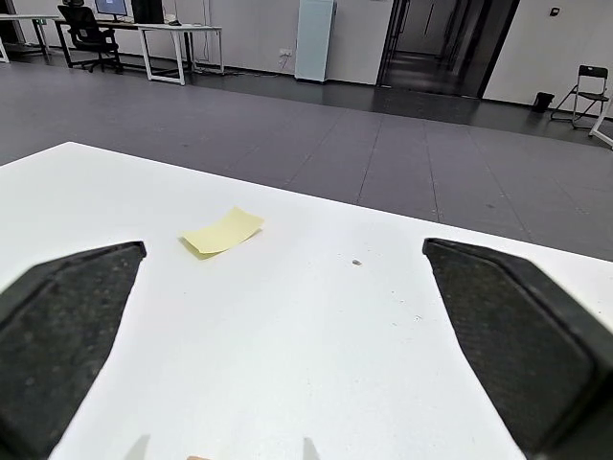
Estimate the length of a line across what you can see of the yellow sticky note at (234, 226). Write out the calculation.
Actual span ~ 9.6 cm
Endpoints: (194, 247), (256, 215)
Span in pixels = sqrt((256 - 194)**2 + (247 - 215)**2) = 70 px
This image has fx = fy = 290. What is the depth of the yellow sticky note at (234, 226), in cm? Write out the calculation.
Depth = focal length * actual span / span in pixels = 290 * 9.6 / 70 = 39.8 cm
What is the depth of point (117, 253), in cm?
8.5
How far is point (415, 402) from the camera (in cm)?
21.5
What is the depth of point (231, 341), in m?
0.246
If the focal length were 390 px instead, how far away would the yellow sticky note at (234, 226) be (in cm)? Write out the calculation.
Depth = focal length * actual span / span in pixels = 390 * 9.6 / 70 = 53.5 cm
